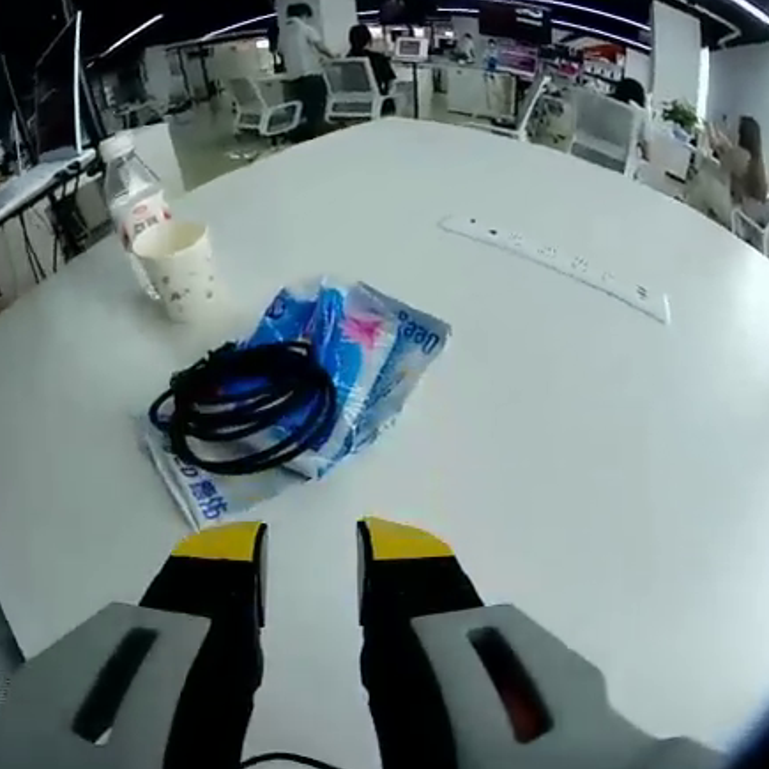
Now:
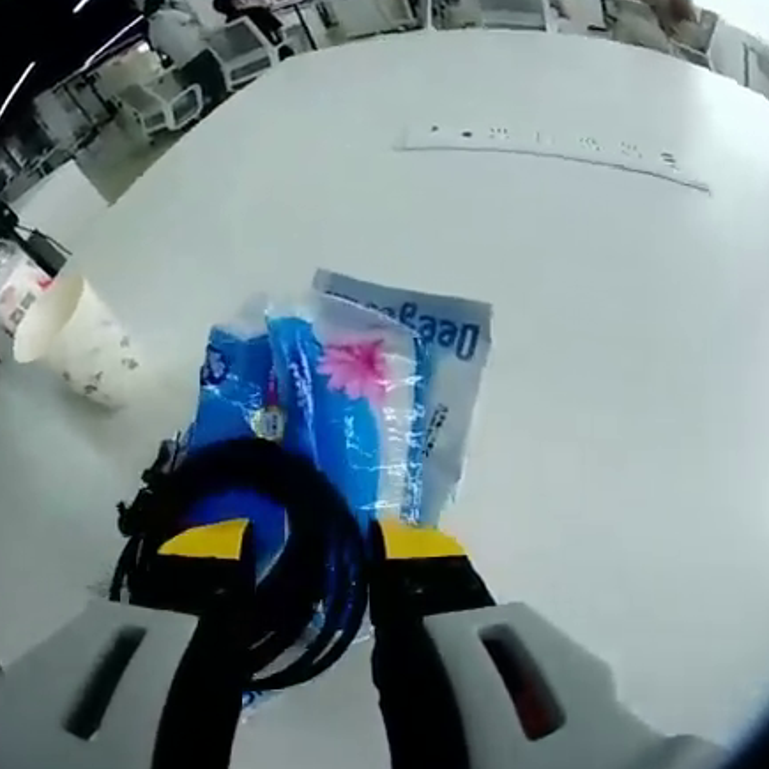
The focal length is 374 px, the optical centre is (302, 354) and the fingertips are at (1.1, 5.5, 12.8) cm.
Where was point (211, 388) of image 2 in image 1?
[268, 320]
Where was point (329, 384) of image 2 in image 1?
[341, 333]
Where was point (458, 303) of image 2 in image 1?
[432, 319]
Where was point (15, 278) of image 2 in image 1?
[150, 201]
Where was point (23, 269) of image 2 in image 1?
[159, 198]
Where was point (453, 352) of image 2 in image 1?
[420, 347]
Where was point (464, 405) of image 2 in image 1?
[415, 374]
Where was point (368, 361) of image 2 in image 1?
[368, 331]
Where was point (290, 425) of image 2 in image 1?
[314, 344]
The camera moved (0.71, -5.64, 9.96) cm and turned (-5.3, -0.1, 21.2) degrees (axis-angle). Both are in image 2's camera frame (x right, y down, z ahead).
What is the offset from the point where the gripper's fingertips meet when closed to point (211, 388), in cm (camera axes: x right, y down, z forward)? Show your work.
Same point in image 1: (268, 320)
Lens distortion: small
Corrected for the turn = (268, 320) rotated by (5.3, 0.1, -21.2) degrees = (252, 300)
Shift in y = 300 - 388 = -88 px
Pixels from centre = 300 - 354 = -54 px
Depth = (focal length * move down - pixels from centre * move ahead) / shift = (374 * (-5.64) - (-54) * 9.96) / (-88) = (-2109.36 - (-537.84)) / (-88) = -1571.52 / (-88) = 17.9 cm
Right of the camera = (x - centre x) * depth / focal length = (211 - 302) * 17.9 / 374 = -4.4 cm
Down from the camera = (y - centre y) * depth / focal length = (388 - 354) * 17.9 / 374 = 1.6 cm
From the fingertips = (right, down, depth) - fingertips = (-4.4, 1.6, 17.9) - (1.1, 5.5, 12.8) = (-5.5, -3.9, 5.1) cm
Between the fingers? no
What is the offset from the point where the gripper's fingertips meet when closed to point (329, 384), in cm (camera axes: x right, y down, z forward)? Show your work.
Same point in image 1: (341, 333)
Lens distortion: small
Corrected for the turn = (341, 333) rotated by (5.3, 0.1, -21.2) degrees = (325, 286)
Shift in y = 286 - 384 = -98 px
Pixels from centre = 286 - 354 = -68 px
Depth = (focal length * move down - pixels from centre * move ahead) / shift = (374 * (-5.64) - (-68) * 9.96) / (-98) = (-2109.36 - (-677.28)) / (-98) = -1432.08 / (-98) = 14.6 cm
Right of the camera = (x - centre x) * depth / focal length = (329 - 302) * 14.6 / 374 = 1.1 cm
Down from the camera = (y - centre y) * depth / focal length = (384 - 354) * 14.6 / 374 = 1.2 cm
From the fingertips = (right, down, depth) - fingertips = (1.1, 1.2, 14.6) - (1.1, 5.5, 12.8) = (0.0, -4.3, 1.8) cm
Between the fingers? no
